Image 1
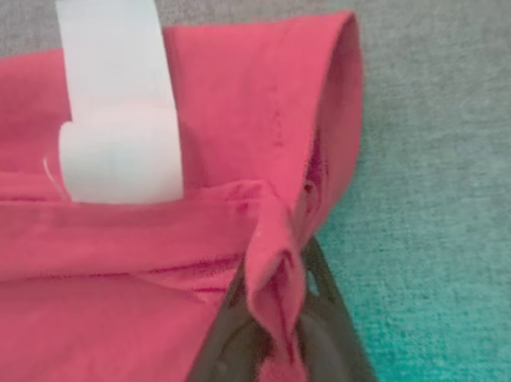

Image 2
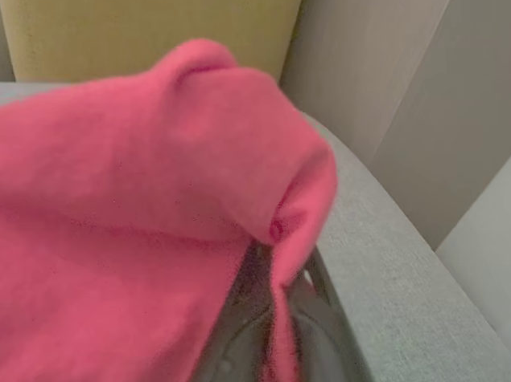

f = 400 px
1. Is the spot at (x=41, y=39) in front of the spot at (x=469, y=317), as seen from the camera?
no
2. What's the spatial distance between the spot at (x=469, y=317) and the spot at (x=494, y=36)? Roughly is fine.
0.26 m
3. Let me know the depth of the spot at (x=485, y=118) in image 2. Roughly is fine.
0.43 m
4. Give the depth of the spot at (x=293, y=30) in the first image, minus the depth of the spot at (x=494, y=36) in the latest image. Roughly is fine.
-0.25 m
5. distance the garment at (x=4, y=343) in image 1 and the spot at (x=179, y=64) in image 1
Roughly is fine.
0.09 m
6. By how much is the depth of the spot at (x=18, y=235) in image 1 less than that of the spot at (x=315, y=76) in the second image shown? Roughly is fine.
0.37 m
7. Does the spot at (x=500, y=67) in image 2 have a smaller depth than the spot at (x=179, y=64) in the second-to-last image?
no
